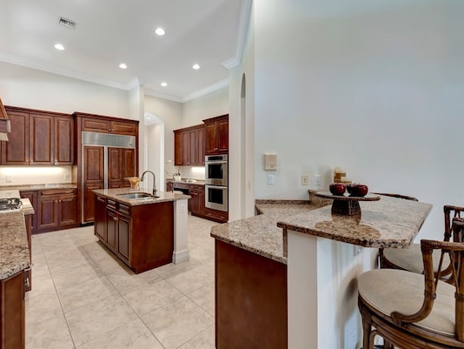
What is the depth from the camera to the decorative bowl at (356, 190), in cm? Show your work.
Edges: (346, 189), (368, 189)
True size parallel to the image plane ≈ 11.8 cm
Size in pixels = 368 - 346 = 22 px
Focal length ≈ 230 px
Distance from the camera = focal length × true size / size in pixels = 230 × 11.8 / 22 = 123.4 cm
